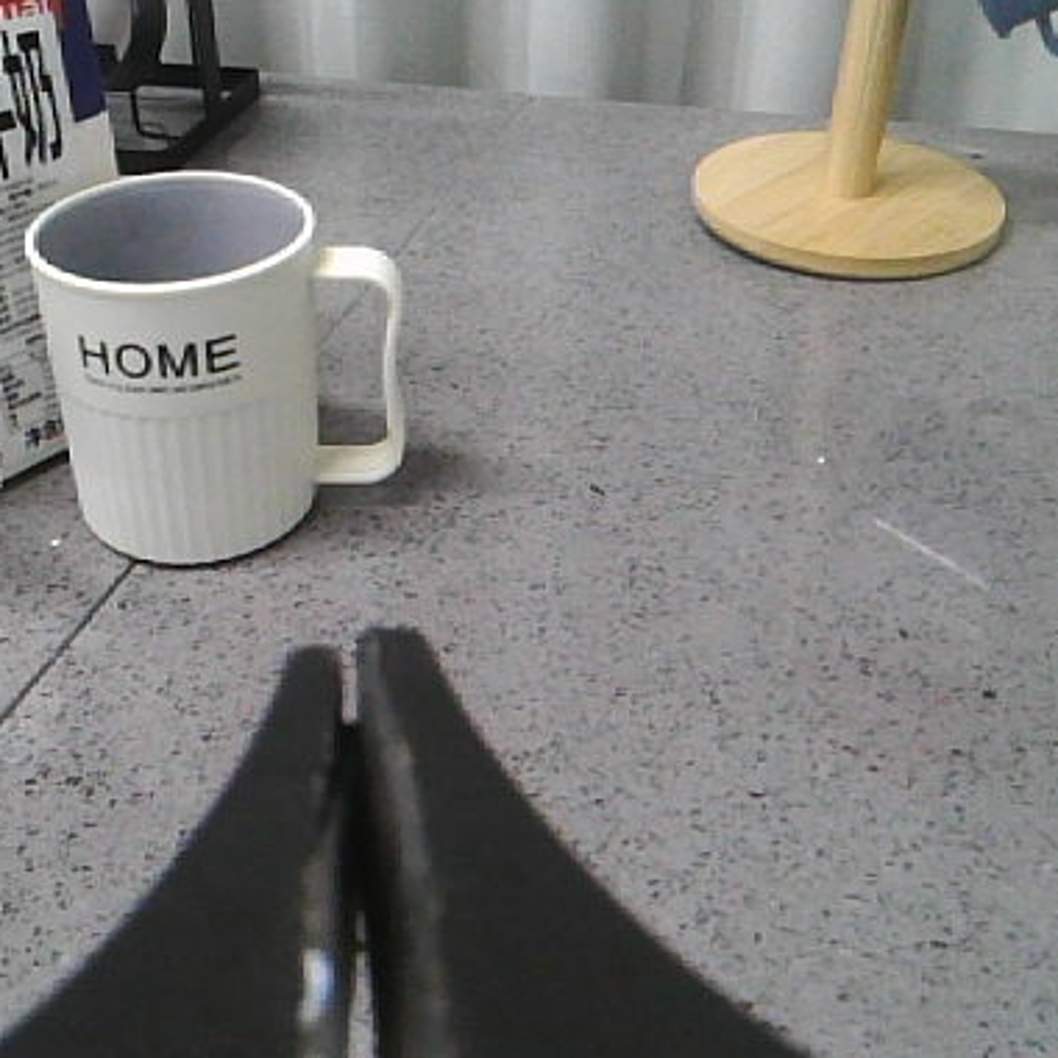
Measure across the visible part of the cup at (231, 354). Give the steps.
Physical span ≈ 11.6 cm
Edge pixels: (194, 170), (270, 541)
Span in the image = √((270 - 194)² + (541 - 170)²) = 379 px
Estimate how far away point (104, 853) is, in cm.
32.3
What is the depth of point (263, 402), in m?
0.39
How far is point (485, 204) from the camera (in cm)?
63.2
